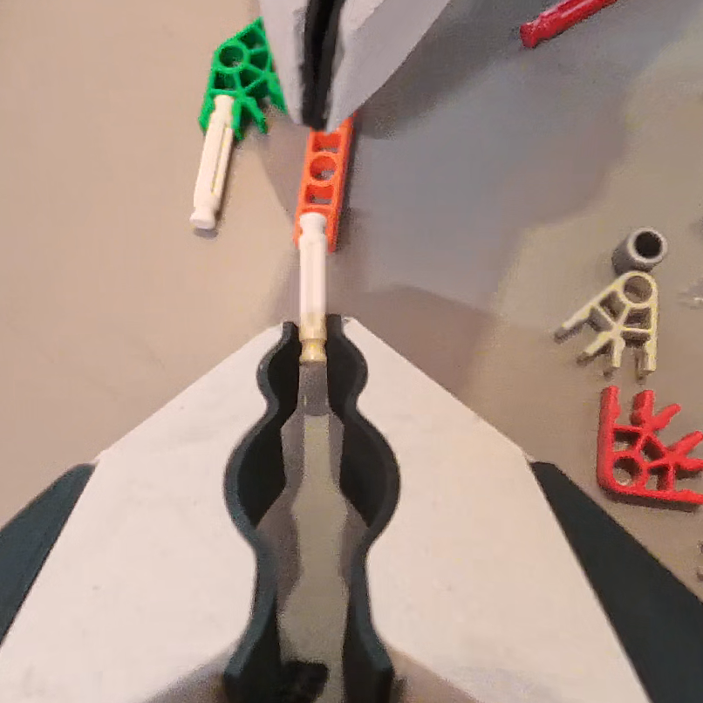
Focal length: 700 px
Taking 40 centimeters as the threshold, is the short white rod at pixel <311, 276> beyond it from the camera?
no

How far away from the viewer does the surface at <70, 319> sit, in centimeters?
About 16.9 centimeters.

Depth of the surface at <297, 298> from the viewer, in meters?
Roughly 0.170 meters.

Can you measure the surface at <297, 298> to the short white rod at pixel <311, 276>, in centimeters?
I'd say 2.2 centimeters.

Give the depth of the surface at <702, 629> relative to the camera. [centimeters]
Around 7.3 centimeters.

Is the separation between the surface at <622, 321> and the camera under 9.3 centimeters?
no

